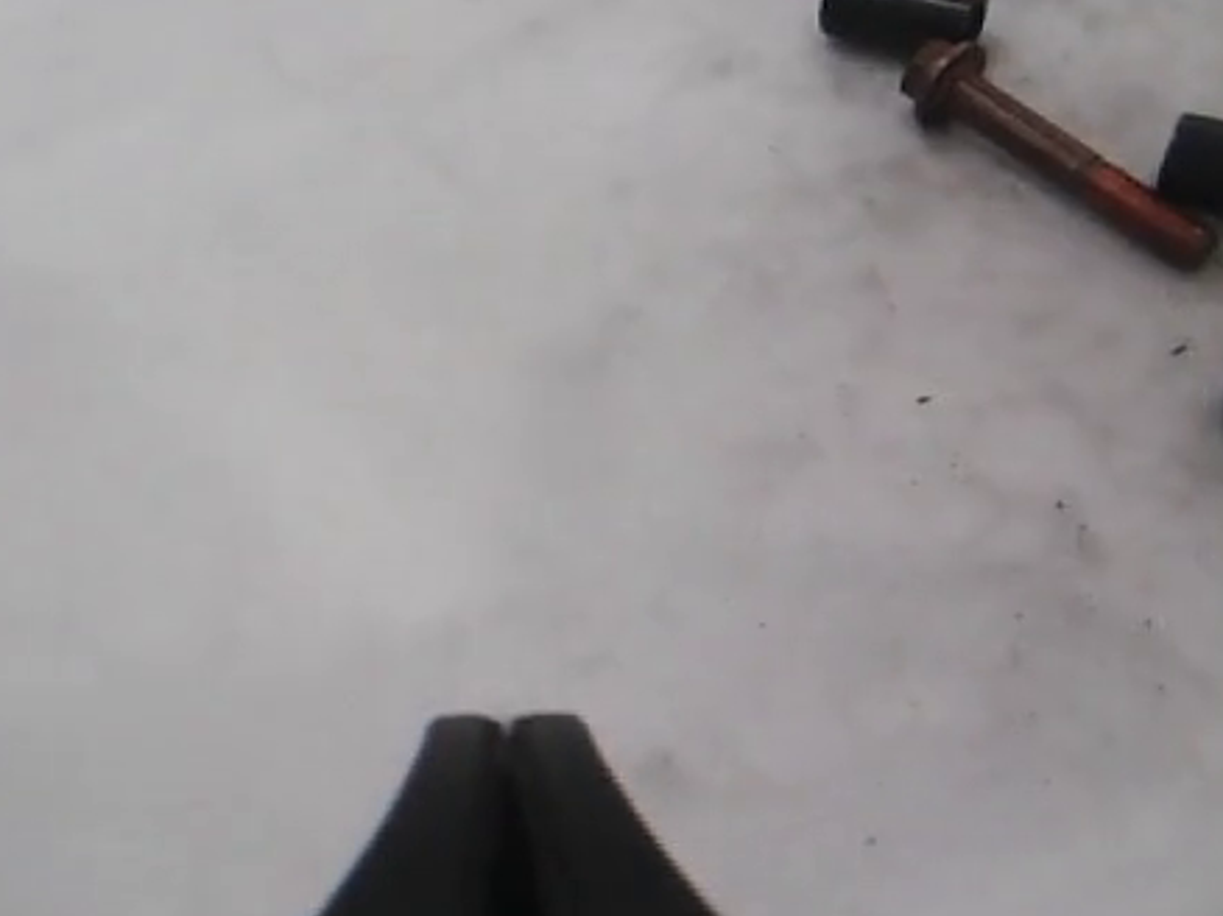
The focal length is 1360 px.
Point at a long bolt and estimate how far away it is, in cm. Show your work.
Location: (950, 87)
Opposite edges: (910, 62), (1212, 232)
Size in pixels = √((1212 − 910)² + (232 − 62)²) = 347 px
Actual size ≈ 7.5 cm
Distance from the camera = focal length × actual size ÷ size in pixels = 1360 × 7.5 ÷ 347 = 29.4 cm
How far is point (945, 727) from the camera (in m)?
0.241
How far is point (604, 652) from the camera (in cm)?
26.2
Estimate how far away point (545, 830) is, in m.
0.095
